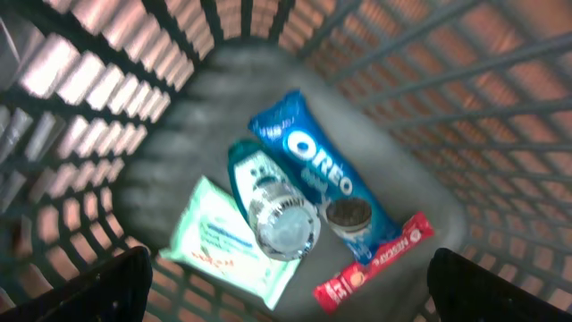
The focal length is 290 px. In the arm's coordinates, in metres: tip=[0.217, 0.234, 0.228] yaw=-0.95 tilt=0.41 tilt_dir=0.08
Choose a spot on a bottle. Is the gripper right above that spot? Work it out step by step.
Bottle: at (279, 213)
Going straight down, the gripper lands at: (267, 227)
Gap right in the image ≈ 0.005 m
Gap up in the image ≈ 0.006 m
Image right, in the arm's axes = (cos(yaw), sin(yaw)) = (cos(-0.95), sin(-0.95)) = (0.582, -0.813)
Image up, in the arm's axes = (-sin(yaw), cos(yaw)) = (0.813, 0.582)
Move = gap right × image right + gap up × image up = 0.005 × (0.582, -0.813) + 0.006 × (0.813, 0.582) = (0.008, -0.001) m
New position = tip + move = (0.217, 0.234) + (0.008, -0.001) = (0.225, 0.233) m
Distance to move = √(0.008² + (-0.001)²) = 0.008 m
Lined up (within 0.02 m)? 0.008 < 0.02, so yes
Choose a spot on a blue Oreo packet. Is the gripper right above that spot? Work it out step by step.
Blue Oreo packet: at (284, 126)
Going straight down, the gripper lands at: (267, 227)
Gap right in the image ≈ 0.038 m
Gap up in the image ≈ 0.046 m
Image right, in the arm's axes = (cos(yaw), sin(yaw)) = (cos(-0.95), sin(-0.95)) = (0.582, -0.813)
Image up, in the arm's axes = (-sin(yaw), cos(yaw)) = (0.813, 0.582)
Move = gap right × image right + gap up × image up = 0.038 × (0.582, -0.813) + 0.046 × (0.813, 0.582) = (0.060, -0.004) m
New position = tip + move = (0.217, 0.234) + (0.060, -0.004) = (0.277, 0.230) m
Distance to move = √(0.060² + (-0.004)²) = 0.060 m
Lined up (within 0.02 m)? 0.060 ≥ 0.02, so no
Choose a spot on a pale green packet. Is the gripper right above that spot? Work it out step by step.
Pale green packet: at (213, 241)
Going straight down, the gripper lands at: (267, 227)
Gap right in the image ≈ -0.029 m
Gap up in the image ≈ -0.061 m
Image right, in the arm's axes = (cos(yaw), sin(yaw)) = (cos(-0.95), sin(-0.95)) = (0.582, -0.813)
Image up, in the arm's axes = (-sin(yaw), cos(yaw)) = (0.813, 0.582)
Move = gap right × image right + gap up × image up = -0.029 × (0.582, -0.813) + (-0.061) × (0.813, 0.582) = (-0.066, -0.012) m
New position = tip + move = (0.217, 0.234) + (-0.066, -0.012) = (0.151, 0.222) m
Distance to move = √((-0.066)² + (-0.012)²) = 0.067 m
Lined up (within 0.02 m)? 0.067 ≥ 0.02, so no
